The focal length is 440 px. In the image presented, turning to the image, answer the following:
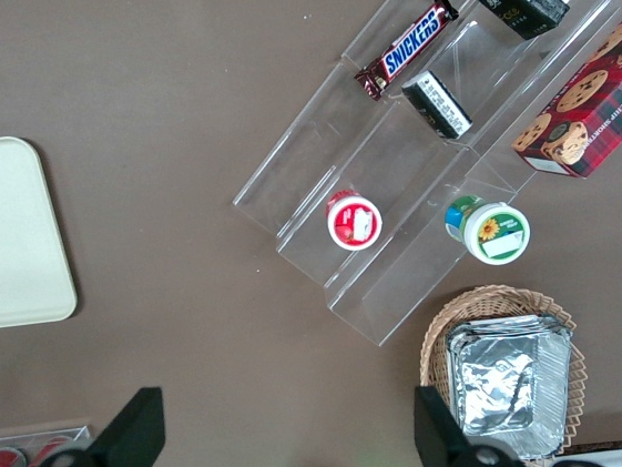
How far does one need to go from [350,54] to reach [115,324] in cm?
49.2

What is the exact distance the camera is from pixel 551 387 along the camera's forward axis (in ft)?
2.005

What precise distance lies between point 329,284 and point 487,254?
0.264m

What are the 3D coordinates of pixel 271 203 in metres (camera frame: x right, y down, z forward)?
(-0.054, -0.041, 0.601)

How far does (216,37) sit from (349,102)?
182 mm

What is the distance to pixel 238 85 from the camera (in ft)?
1.853

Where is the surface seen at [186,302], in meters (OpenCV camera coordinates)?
(-0.178, 0.099, 0.633)

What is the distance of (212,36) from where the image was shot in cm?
55.0

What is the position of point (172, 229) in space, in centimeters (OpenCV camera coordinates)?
(-19.0, -0.6, 60.7)

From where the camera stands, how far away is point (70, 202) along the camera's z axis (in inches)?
23.47

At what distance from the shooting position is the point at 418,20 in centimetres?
45.5

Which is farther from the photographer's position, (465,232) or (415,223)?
(415,223)

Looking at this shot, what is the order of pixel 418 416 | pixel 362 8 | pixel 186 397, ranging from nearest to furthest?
pixel 418 416 < pixel 362 8 < pixel 186 397

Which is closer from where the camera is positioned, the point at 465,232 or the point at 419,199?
the point at 465,232

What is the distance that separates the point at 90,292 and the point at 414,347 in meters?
0.475

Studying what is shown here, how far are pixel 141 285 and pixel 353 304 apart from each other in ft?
0.984

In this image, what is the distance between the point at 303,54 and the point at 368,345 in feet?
1.367

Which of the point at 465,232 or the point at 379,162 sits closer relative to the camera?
the point at 465,232

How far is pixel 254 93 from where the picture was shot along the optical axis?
1.863 ft

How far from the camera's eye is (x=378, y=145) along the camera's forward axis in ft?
1.914

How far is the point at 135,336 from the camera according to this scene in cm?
64.4

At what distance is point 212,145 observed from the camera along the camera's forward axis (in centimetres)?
58.2

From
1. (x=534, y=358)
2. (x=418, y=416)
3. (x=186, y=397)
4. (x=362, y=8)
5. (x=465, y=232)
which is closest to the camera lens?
(x=418, y=416)
